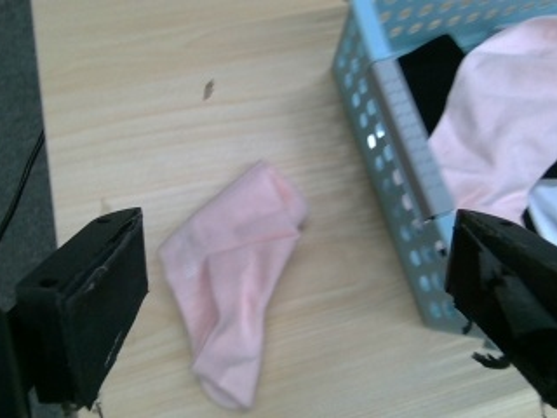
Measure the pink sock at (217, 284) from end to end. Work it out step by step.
True size ≈ 12.7 cm
Edges: (193, 374), (251, 166)
Size in pixels = √((251 - 193)² + (374 - 166)²) = 216 px
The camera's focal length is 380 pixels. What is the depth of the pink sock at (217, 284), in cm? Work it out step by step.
Distance from the camera = focal length · true size / size in pixels = 380 · 12.7 / 216 = 22.3 cm
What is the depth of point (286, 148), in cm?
25.6
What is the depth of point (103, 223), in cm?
8.7
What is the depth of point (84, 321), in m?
0.067
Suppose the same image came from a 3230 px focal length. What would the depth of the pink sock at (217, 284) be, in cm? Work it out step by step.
Distance from the camera = focal length · true size / size in pixels = 3230 · 12.7 / 216 = 189.9 cm
